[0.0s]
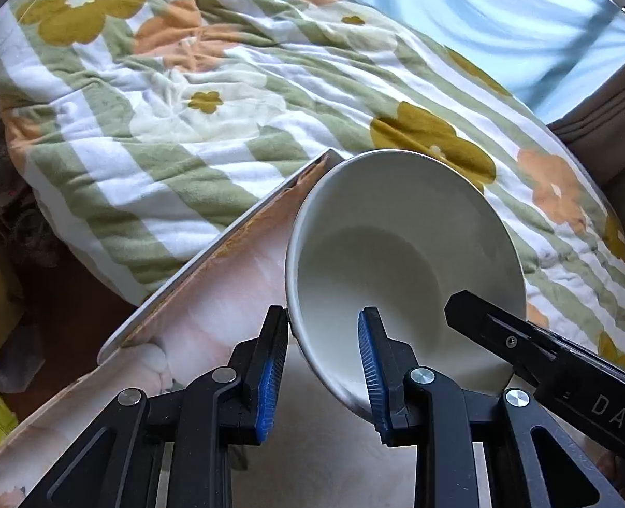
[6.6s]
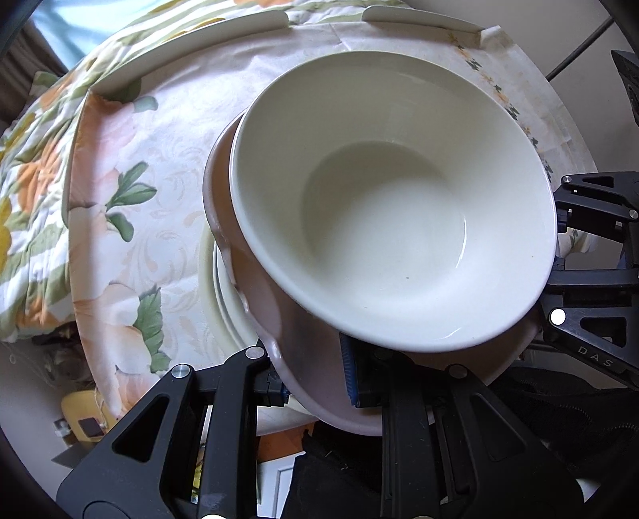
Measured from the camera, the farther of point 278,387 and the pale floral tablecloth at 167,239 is the pale floral tablecloth at 167,239.
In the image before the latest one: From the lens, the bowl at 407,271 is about 15.2 cm away.
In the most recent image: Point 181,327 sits 14.6 cm from the camera.
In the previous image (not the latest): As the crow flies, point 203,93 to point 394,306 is 53.8 cm.
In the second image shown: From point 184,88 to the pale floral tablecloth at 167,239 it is 16.5 cm.
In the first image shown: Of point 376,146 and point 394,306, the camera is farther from point 376,146.
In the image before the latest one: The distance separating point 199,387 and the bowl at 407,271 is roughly 11.3 cm.
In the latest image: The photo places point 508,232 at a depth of 8.8 cm.
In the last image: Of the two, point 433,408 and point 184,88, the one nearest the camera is point 433,408.
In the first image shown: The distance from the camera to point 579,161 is 78.6 cm.
